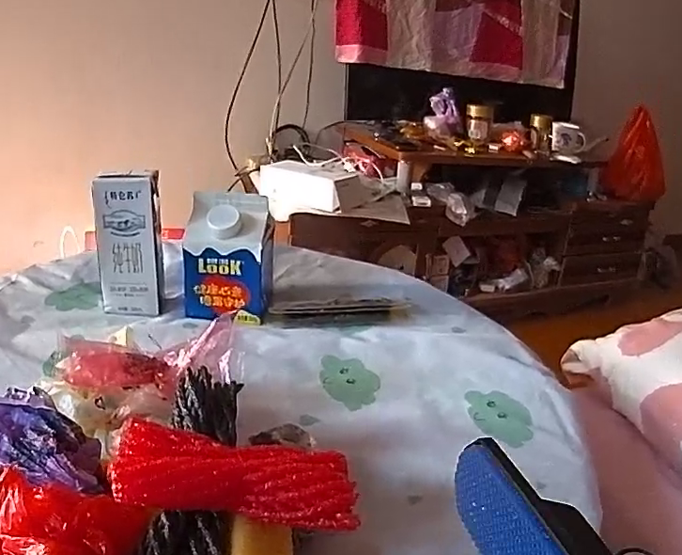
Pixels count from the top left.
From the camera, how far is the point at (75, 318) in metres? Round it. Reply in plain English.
0.5 metres from the camera.

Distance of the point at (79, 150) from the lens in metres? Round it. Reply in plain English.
Its depth is about 1.6 metres.

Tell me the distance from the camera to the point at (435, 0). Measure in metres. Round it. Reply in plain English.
Roughly 1.7 metres from the viewpoint.

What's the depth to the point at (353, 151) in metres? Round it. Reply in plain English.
Roughly 1.8 metres.

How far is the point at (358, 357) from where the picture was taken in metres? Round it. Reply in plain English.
Depth: 0.5 metres.

